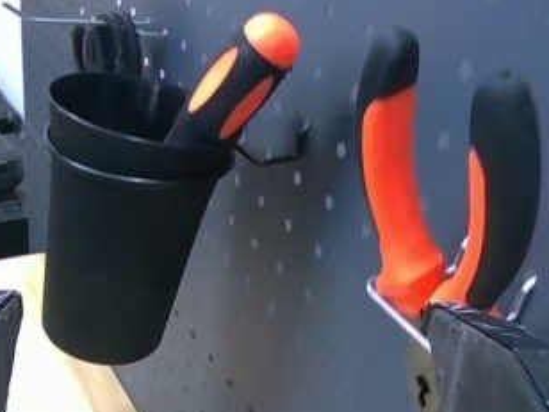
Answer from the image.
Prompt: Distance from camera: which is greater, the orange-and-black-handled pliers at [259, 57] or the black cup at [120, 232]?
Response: the black cup

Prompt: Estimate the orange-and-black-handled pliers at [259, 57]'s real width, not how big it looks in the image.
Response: 2.3 cm

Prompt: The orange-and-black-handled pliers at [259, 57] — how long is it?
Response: 5.7 cm

